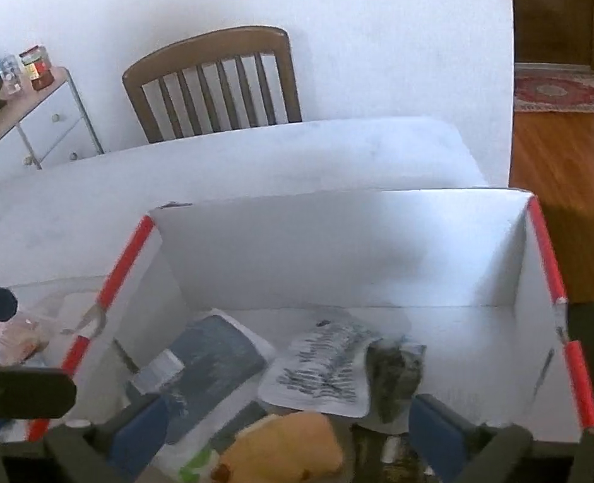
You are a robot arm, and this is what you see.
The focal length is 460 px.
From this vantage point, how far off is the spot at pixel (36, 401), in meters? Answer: 0.142 meters.
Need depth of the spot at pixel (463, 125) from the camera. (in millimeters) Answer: 1307 millimeters.
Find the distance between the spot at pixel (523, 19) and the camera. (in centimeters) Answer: 237.1 centimeters.
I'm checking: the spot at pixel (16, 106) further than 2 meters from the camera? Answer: No.
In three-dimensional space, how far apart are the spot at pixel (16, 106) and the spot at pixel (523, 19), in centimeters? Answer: 265.2 centimeters.
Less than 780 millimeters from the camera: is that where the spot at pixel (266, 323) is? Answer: Yes.
